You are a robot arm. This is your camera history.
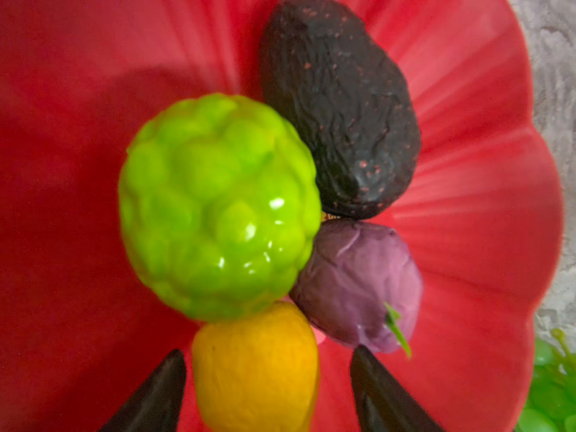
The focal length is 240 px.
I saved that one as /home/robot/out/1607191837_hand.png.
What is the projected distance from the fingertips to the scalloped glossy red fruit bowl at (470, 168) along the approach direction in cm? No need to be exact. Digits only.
7

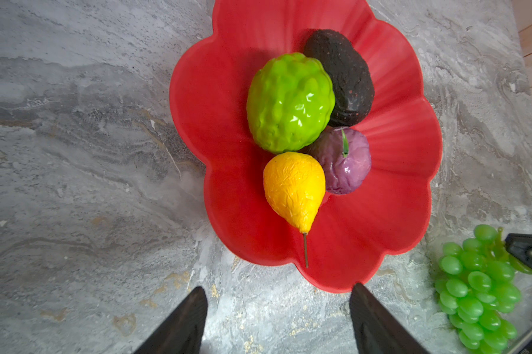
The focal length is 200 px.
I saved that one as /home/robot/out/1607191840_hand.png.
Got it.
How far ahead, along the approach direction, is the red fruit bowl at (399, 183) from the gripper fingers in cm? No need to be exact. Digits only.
13

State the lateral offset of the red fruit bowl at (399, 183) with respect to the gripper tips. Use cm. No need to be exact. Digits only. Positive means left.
-13

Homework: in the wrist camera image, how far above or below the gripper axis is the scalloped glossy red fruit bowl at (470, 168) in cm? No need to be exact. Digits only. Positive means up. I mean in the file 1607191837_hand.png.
+5

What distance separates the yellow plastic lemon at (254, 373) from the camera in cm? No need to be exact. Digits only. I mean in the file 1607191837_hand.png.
8

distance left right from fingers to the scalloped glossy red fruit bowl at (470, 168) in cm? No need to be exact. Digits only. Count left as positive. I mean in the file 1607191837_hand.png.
-11

